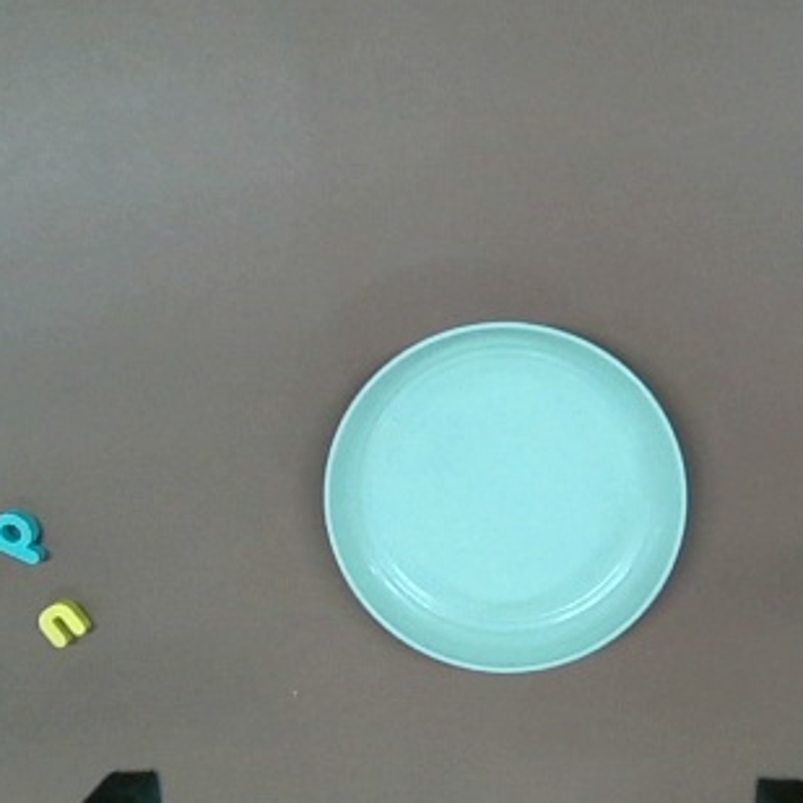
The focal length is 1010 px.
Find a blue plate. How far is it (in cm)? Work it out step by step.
Location: (508, 489)
Edge pixels: (379, 371), (631, 623)
Apparent size = √((631 - 379)² + (623 - 371)²) = 356 px
Real size ≈ 19.7 cm
Distance from the camera = focal length × real size / apparent size = 1010 × 19.7 / 356 = 55.9 cm
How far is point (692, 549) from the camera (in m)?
0.58
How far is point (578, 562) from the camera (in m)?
0.58
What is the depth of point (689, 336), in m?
0.55
